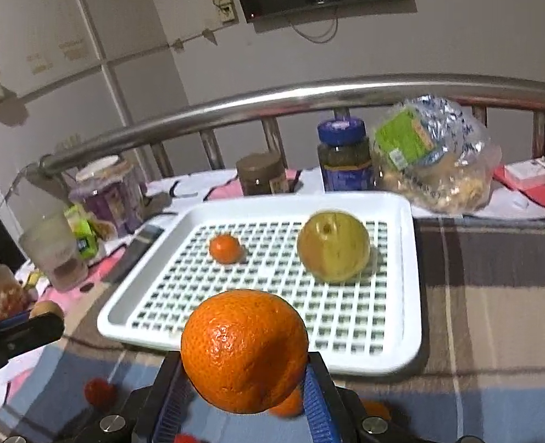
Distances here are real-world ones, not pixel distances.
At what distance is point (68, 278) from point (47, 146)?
2.638 ft

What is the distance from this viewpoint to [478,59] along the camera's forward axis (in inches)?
48.56

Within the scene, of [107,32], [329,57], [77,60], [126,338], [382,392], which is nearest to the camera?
[382,392]

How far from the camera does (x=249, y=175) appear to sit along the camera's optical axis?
50.2cm

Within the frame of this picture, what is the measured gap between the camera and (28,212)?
35.90 inches

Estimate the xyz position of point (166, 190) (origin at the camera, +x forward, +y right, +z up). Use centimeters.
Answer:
(68.2, -22.0, 6.7)

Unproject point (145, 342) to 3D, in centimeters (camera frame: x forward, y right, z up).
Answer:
(27.9, -11.6, -10.9)

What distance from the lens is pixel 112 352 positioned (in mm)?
321

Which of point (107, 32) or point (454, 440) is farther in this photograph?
point (107, 32)

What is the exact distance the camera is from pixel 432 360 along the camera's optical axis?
24.0 centimetres

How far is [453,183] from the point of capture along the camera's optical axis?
403 mm

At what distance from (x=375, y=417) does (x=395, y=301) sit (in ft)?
0.77

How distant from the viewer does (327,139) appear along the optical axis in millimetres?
423

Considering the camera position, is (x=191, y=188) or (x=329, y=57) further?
(x=329, y=57)

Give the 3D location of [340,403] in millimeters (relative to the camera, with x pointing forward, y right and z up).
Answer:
(83, 20, -49)

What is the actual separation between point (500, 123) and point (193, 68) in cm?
160.2

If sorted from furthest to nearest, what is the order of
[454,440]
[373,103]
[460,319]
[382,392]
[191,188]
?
[191,188] → [373,103] → [460,319] → [382,392] → [454,440]

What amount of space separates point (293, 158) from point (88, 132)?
1040 millimetres

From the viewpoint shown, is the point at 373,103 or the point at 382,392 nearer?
the point at 382,392

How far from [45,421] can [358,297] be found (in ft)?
1.14

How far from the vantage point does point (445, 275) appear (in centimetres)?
31.9

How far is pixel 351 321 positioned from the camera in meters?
0.28

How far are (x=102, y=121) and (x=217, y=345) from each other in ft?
4.62
